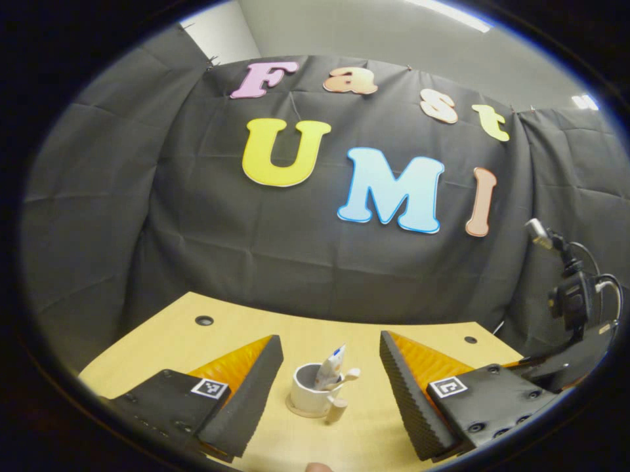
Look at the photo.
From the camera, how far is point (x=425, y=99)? 749 millimetres
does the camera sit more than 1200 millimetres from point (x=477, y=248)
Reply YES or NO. NO
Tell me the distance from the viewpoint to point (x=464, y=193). 737 millimetres
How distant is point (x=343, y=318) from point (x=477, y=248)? 705 millimetres
